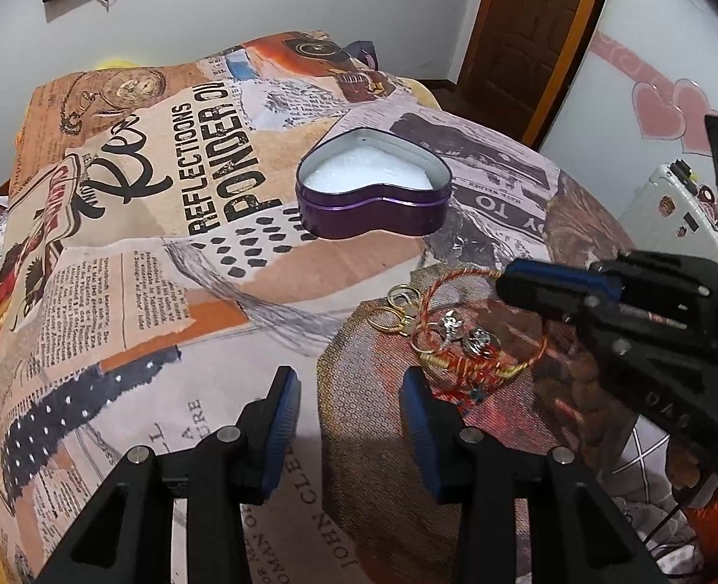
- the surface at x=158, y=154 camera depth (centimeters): 23.4
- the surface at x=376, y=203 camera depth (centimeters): 18.3
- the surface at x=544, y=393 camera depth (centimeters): 13.7
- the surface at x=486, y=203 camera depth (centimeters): 22.1
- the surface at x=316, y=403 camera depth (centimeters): 12.1
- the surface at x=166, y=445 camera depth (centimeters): 9.4
